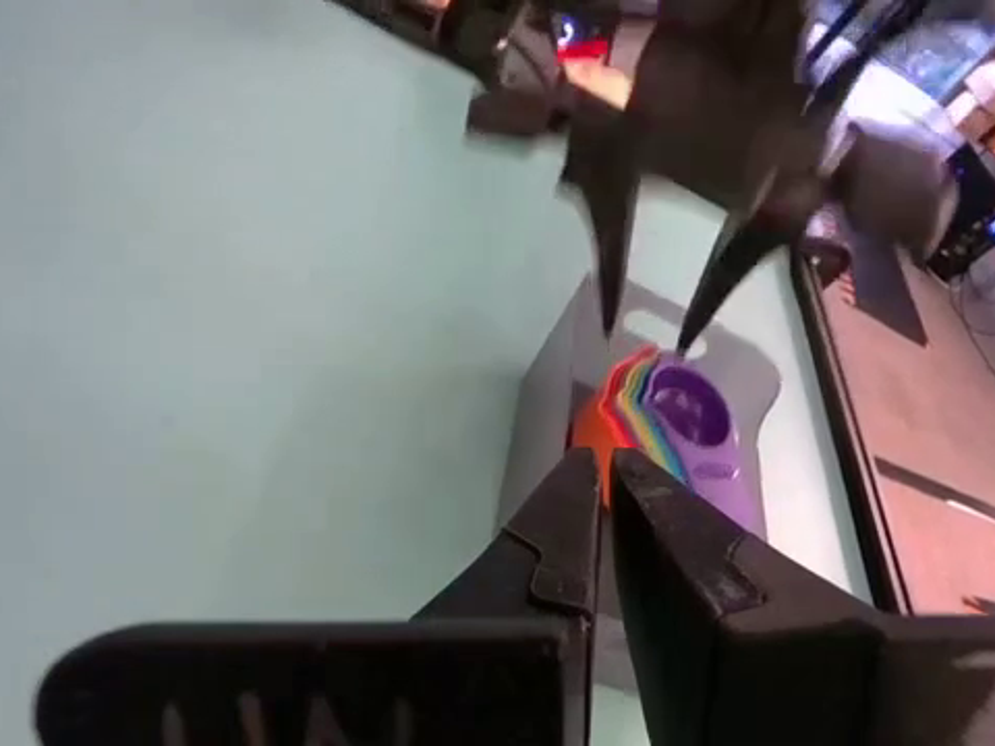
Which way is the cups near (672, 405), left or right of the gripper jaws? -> right
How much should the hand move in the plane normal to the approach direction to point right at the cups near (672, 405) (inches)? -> 2.0 inches to the right, 3.2 inches down
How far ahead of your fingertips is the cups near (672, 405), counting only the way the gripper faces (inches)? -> 8.6 inches
